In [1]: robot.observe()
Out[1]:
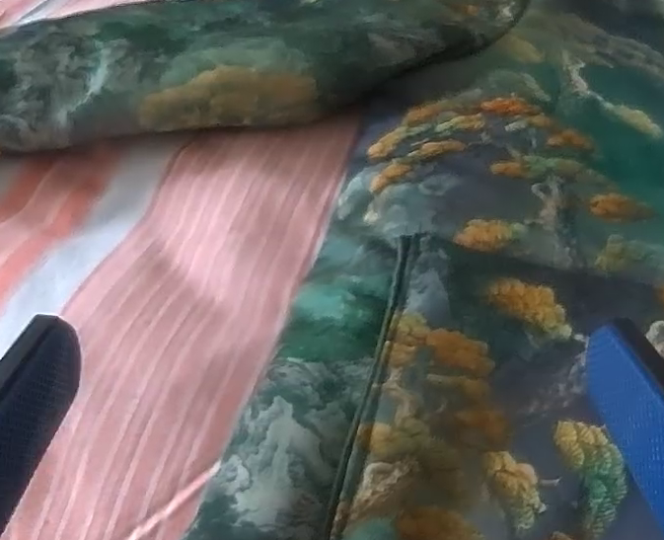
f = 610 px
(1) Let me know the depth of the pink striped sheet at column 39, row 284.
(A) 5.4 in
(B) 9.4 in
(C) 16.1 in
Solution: B
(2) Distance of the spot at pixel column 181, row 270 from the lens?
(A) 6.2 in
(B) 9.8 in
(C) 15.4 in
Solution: B
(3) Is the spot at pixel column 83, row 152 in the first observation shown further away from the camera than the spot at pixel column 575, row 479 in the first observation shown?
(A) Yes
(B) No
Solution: A
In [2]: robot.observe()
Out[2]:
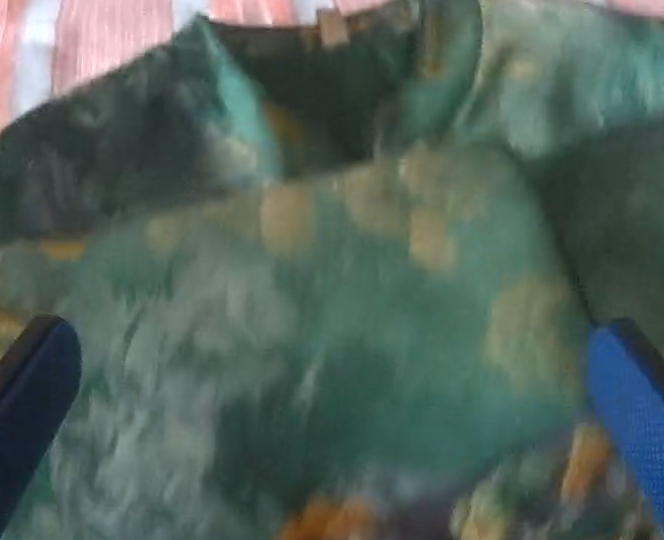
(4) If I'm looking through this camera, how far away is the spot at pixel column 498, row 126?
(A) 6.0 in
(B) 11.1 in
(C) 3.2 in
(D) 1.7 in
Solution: B
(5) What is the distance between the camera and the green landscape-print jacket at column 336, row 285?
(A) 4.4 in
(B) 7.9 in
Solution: B
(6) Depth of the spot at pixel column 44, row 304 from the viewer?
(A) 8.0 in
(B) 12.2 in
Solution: A
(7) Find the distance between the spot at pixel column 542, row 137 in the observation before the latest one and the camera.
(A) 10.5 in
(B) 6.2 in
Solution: A
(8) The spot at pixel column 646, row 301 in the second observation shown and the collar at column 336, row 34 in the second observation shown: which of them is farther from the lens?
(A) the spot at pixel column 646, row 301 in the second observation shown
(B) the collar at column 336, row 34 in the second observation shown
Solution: B
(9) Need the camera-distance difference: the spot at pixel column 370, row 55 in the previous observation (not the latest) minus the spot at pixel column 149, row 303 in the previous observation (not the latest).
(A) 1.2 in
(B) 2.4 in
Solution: B
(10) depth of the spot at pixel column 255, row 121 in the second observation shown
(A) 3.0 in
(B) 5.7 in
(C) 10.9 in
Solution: C
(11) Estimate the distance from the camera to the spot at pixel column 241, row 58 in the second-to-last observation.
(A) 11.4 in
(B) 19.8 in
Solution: A
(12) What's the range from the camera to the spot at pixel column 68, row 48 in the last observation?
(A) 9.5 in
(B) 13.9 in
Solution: B
